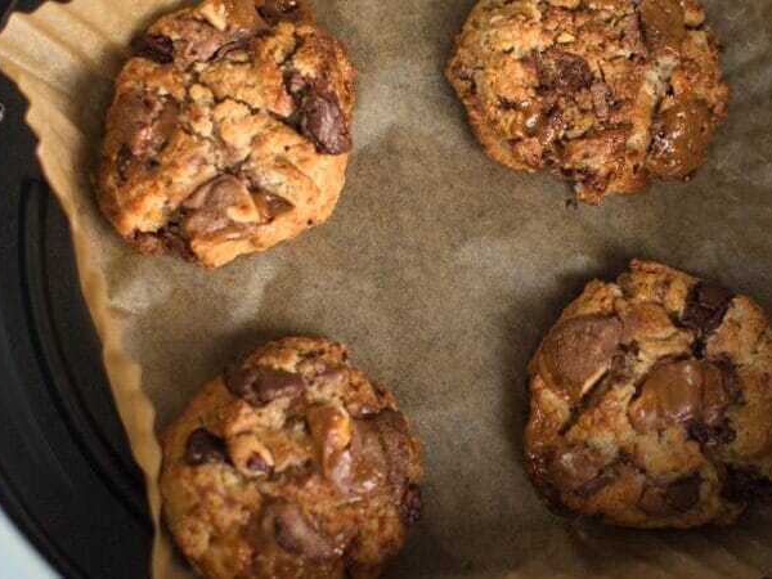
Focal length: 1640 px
I'm curious how long the melted chocolate piece at (685, 394) is. Measure in cm. Number only.
Answer:
2.6
